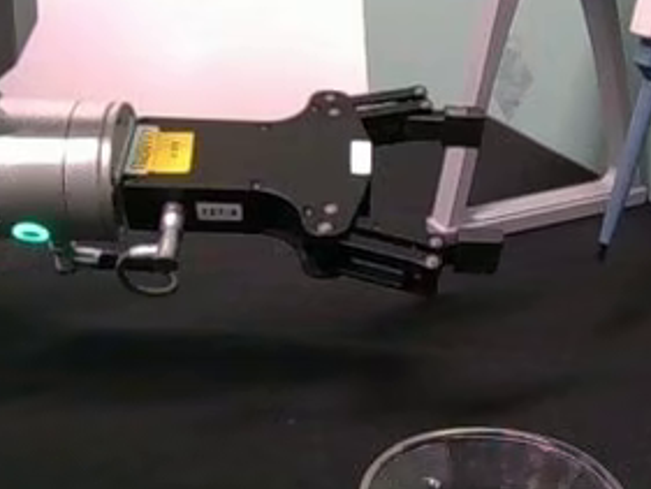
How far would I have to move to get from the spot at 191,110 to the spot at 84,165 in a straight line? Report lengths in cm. 76.8
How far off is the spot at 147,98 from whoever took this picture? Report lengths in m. 1.093
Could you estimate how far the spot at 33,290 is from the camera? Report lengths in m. 0.573
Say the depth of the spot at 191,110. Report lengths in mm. 1111
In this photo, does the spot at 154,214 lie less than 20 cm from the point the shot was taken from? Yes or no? no
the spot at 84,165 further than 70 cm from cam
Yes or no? no
